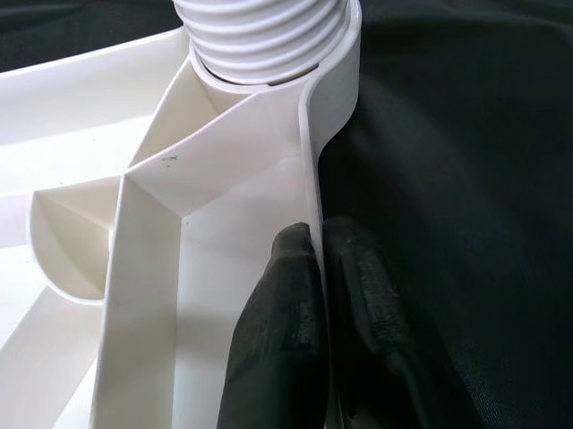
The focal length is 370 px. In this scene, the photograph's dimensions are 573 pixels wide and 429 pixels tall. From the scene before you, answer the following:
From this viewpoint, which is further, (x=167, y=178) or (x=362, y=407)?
(x=167, y=178)

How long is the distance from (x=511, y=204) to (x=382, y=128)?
0.06m

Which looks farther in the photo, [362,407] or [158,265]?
[158,265]

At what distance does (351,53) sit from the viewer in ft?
0.42

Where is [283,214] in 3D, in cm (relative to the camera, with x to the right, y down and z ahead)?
(-0.3, 0.0, 14.7)

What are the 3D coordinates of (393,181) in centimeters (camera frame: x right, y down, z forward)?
(4.3, -1.3, 15.2)

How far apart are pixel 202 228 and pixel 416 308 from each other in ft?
0.37

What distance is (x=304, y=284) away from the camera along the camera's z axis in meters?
0.06

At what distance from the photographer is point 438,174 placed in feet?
0.49

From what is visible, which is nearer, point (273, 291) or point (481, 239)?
point (273, 291)

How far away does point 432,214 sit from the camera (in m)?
0.14

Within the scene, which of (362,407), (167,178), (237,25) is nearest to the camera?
(362,407)

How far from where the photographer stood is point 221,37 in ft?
0.38

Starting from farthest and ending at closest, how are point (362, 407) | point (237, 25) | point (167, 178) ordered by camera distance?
point (167, 178) → point (237, 25) → point (362, 407)

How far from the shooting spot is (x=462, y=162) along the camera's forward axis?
0.15 m

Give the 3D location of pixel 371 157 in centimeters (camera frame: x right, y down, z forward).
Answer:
(3.5, -2.5, 16.0)

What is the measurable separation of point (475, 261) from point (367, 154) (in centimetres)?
6.3

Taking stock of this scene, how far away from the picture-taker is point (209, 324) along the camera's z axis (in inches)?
5.33

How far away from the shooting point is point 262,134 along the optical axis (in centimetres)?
14.2

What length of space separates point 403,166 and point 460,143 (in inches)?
1.01

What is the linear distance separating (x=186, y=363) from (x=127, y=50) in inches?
5.60

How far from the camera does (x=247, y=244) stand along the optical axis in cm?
14.8

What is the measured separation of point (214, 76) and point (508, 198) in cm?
12.1
